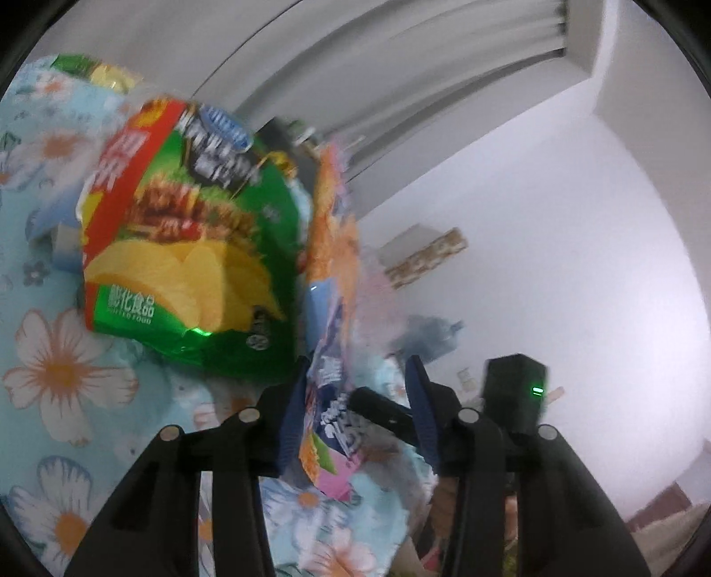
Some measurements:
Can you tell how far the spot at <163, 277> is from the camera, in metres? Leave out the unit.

0.105

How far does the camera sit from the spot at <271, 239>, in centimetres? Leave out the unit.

16.9

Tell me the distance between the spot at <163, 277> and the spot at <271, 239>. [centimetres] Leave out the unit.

7.9

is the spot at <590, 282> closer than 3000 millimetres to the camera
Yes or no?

yes

